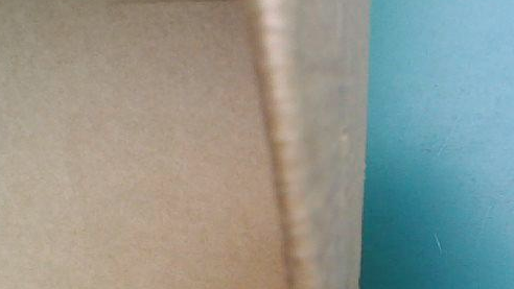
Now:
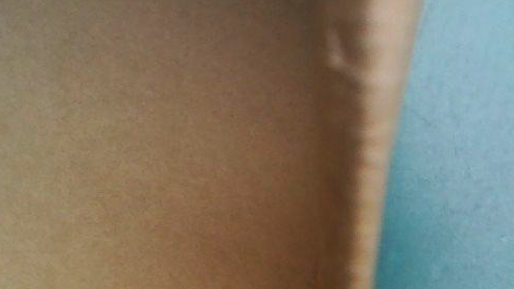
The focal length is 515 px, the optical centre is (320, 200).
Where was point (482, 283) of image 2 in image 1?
out of view
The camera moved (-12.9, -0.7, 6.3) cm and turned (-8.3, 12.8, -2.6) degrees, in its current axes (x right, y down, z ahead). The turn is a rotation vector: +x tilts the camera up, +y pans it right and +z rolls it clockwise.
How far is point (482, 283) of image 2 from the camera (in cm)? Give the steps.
Match in image 1: out of view, so can't triangulate
Depth by eye ≈ 25.9 cm
